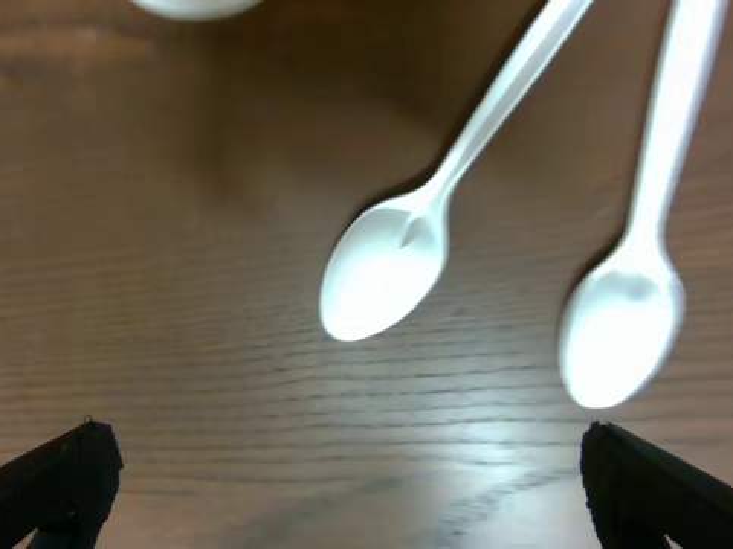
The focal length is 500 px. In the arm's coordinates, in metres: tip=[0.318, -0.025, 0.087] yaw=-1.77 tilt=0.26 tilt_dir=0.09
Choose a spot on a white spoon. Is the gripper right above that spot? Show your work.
White spoon: pixel (623, 313)
Spot straight below the gripper: (360, 312)
Offset right in the image ≈ 0.096 m
Offset up in the image ≈ 0.003 m
Image right, in the arm's axes = (cos(yaw), sin(yaw)) = (cos(-1.77), sin(-1.77)) = (-0.198, -0.980)
Image up, in the arm's axes = (-sin(yaw), cos(yaw)) = (0.980, -0.198)
Move = offset right · image right + offset up · image up = 0.096 · (-0.198, -0.980) + 0.003 · (0.980, -0.198) = (-0.016, -0.095) m
New position = tip + move = (0.318, -0.025) + (-0.016, -0.095) = (0.302, -0.120) m
Distance to move = √((-0.016)² + (-0.095)²) = 0.096 m
Lined up (within 0.02 m)? 0.096 ≥ 0.02, so no
